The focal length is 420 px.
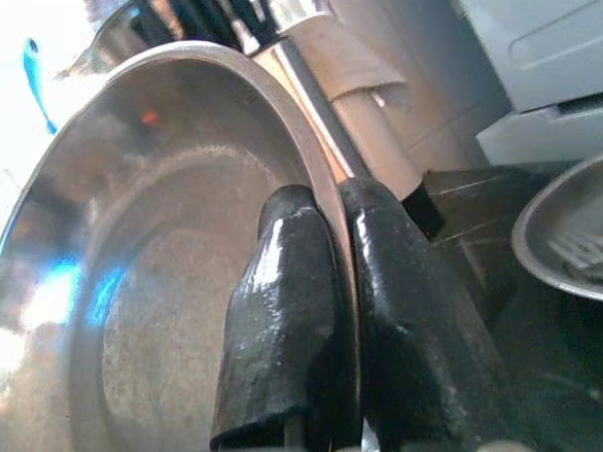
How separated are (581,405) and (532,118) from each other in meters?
0.383

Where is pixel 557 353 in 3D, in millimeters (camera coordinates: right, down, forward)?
(128, 64, 208)

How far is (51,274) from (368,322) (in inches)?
7.02

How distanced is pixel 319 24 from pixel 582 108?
27.4 centimetres

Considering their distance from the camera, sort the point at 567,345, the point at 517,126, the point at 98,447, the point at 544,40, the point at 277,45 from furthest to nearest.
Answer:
1. the point at 517,126
2. the point at 544,40
3. the point at 277,45
4. the point at 567,345
5. the point at 98,447

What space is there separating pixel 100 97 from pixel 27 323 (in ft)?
0.351

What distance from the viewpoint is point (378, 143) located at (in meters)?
0.389

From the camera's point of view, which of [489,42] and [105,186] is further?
[489,42]

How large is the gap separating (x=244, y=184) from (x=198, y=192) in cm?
2.7

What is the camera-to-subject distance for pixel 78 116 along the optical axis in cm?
16.4

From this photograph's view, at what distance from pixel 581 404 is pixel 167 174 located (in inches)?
8.02

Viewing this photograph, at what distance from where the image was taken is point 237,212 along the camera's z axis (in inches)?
5.60

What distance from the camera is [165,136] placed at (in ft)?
0.545

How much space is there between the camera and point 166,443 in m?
0.142

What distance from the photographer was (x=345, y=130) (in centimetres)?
35.4

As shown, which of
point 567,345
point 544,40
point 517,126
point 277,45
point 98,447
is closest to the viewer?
point 98,447

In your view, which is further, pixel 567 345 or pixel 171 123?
pixel 567 345

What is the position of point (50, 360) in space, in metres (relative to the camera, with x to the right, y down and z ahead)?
(-0.110, 0.059, 0.180)

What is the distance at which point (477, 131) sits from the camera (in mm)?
585

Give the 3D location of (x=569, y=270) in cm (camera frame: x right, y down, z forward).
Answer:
(14.0, 2.3, 21.7)

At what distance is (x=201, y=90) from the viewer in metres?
0.136

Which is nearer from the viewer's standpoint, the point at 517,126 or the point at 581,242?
the point at 581,242

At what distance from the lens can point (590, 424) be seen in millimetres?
171
